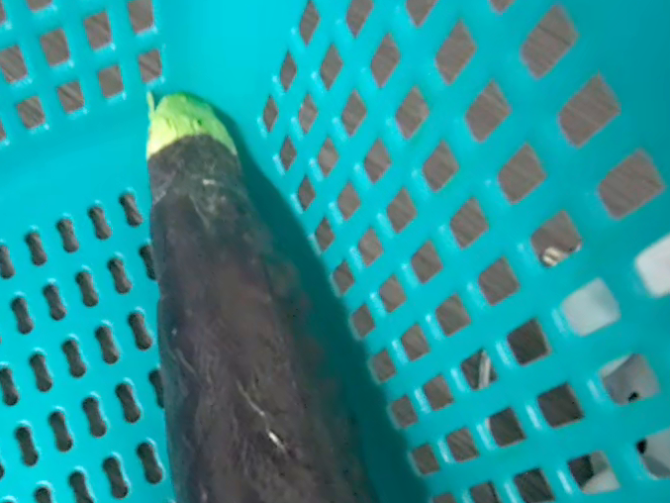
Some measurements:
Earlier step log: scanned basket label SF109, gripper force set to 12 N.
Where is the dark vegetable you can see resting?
in the turquoise basket

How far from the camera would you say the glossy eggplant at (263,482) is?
Roughly 118 mm from the viewpoint.

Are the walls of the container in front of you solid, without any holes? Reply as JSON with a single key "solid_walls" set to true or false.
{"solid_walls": false}

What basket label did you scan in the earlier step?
SF109

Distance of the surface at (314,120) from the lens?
Roughly 155 mm from the viewpoint.

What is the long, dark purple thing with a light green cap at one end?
an eggplant

